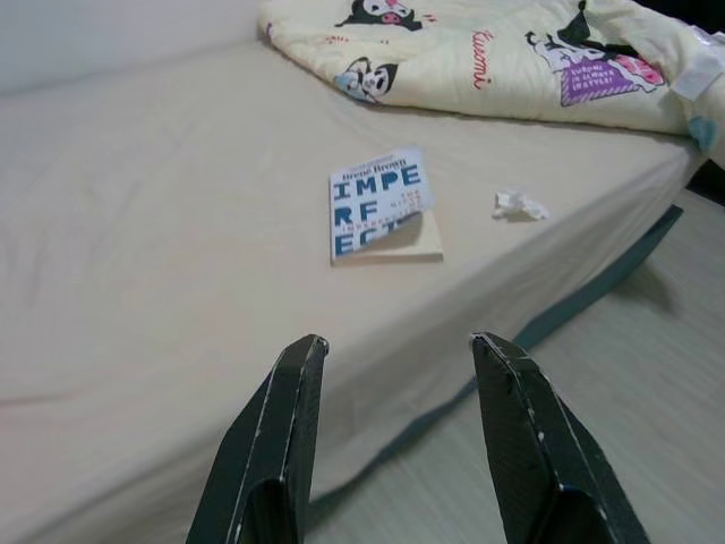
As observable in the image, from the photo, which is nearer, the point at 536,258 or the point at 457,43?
the point at 536,258

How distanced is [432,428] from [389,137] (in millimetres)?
577

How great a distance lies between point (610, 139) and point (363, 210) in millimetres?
508

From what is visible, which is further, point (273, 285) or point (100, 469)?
point (273, 285)

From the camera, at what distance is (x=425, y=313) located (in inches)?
23.67

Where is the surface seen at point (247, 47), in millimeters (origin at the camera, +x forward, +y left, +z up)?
(1121, 285, 543)

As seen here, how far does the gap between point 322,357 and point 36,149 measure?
935 mm

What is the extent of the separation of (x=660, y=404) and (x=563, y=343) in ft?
0.75

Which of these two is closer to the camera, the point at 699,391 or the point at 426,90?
the point at 426,90

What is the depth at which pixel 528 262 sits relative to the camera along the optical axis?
2.245ft

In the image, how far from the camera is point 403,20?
1.13 m

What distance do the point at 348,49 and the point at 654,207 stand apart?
0.68 meters

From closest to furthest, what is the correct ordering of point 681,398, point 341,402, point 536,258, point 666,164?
point 341,402
point 536,258
point 666,164
point 681,398

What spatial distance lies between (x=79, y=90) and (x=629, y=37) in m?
1.08

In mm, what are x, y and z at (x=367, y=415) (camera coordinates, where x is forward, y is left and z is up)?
(644, -2, -198)

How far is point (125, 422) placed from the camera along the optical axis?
1.560ft

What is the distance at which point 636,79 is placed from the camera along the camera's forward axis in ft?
2.74

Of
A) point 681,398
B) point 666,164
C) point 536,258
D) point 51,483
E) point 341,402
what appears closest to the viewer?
point 51,483

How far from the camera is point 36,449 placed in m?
0.46

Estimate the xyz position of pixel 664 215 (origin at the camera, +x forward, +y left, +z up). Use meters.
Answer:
(1.048, -0.674, 0.127)

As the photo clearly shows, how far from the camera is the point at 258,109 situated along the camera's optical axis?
0.91 m

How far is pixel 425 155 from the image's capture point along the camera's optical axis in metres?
0.81

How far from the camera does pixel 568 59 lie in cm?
86.7
